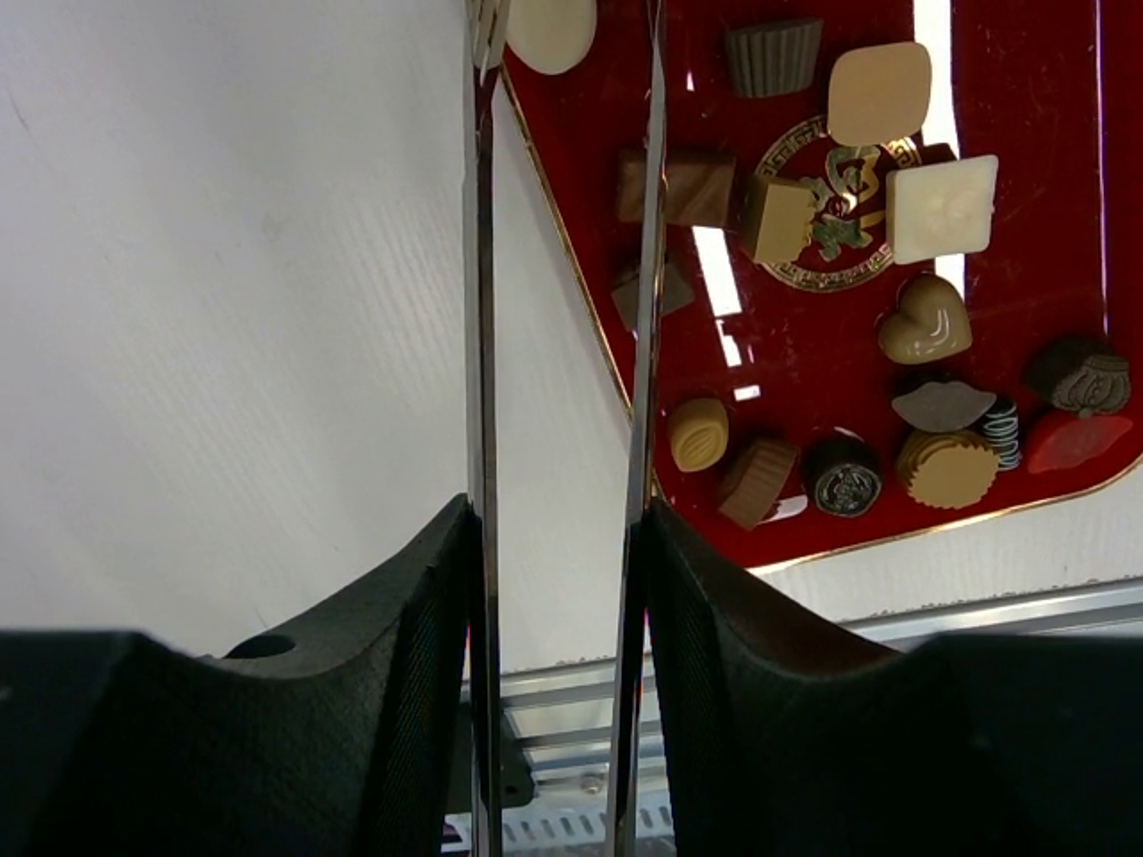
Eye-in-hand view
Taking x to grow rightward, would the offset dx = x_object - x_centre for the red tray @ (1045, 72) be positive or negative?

Positive.

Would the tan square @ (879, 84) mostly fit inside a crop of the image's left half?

No.

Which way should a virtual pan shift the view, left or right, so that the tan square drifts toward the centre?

Right.

